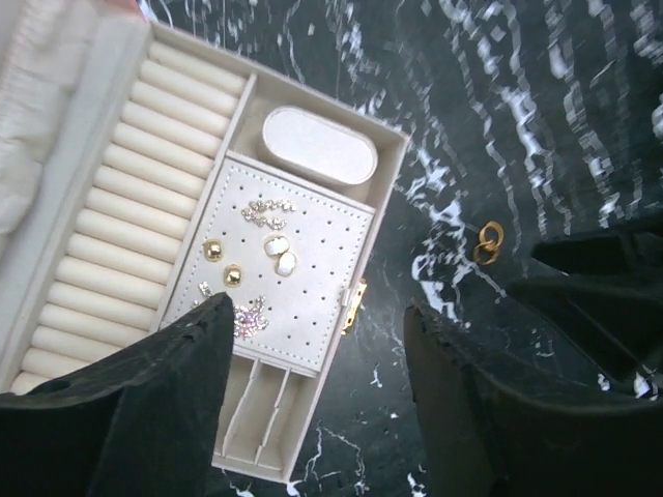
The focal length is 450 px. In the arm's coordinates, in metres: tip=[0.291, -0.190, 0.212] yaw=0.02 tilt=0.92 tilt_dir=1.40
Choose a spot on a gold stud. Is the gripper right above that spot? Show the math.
Gold stud: at (211, 245)
Where the gripper would land: (271, 287)
Error right in the image ≈ -0.035 m
Error up in the image ≈ 0.025 m
Image right, in the arm's axes = (cos(yaw), sin(yaw)) = (cos(0.02), sin(0.02)) = (1.000, 0.020)
Image up, in the arm's axes = (-sin(yaw), cos(yaw)) = (-0.020, 1.000)
Move = error right × image right + error up × image up = -0.035 × (1.000, 0.020) + 0.025 × (-0.020, 1.000) = (-0.036, 0.024) m
Goal = tip + move = (0.291, -0.190) + (-0.036, 0.024) = (0.255, -0.166) m
Length of the move = √((-0.036)² + 0.024²) = 0.043 m
Lined up (within 0.02 m)? 0.043 ≥ 0.02, so no
